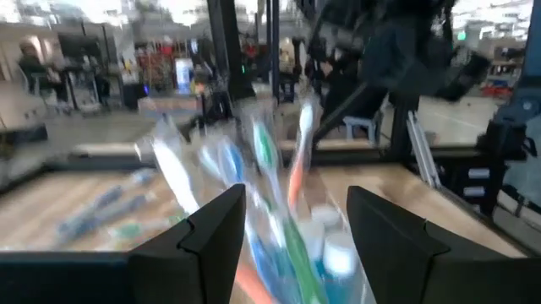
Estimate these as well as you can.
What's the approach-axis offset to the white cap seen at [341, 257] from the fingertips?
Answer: 4.9 cm
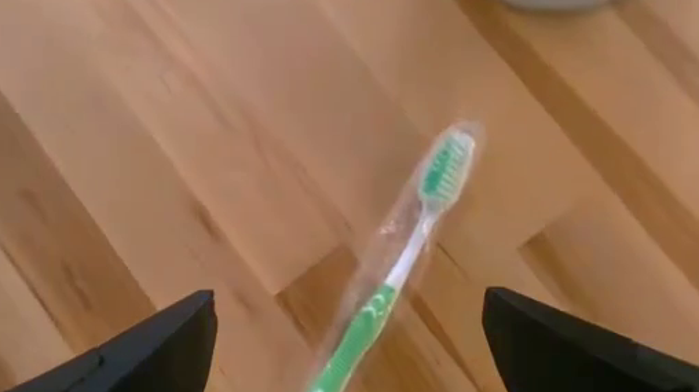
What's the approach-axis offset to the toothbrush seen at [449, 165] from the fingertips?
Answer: 7.8 cm
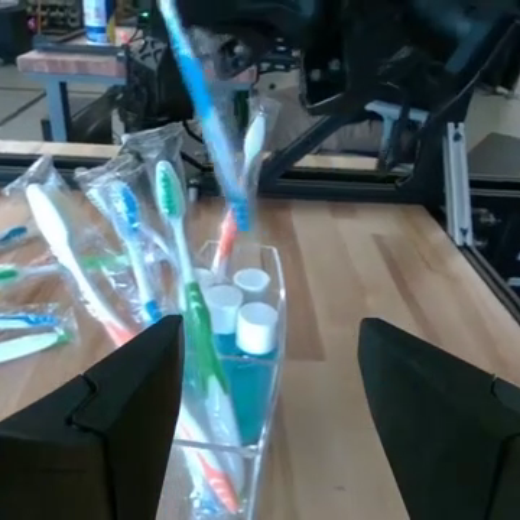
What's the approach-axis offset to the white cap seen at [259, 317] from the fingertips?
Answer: 13.4 cm
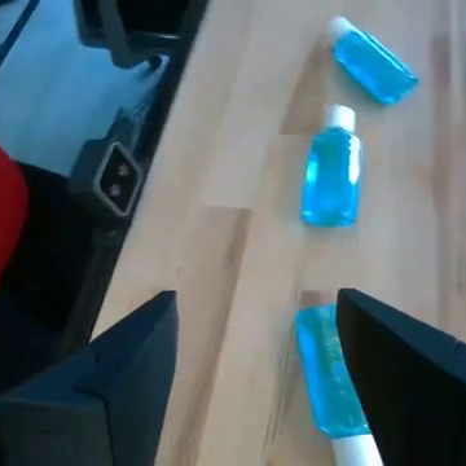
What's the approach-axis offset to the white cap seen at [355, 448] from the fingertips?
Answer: 6.3 cm
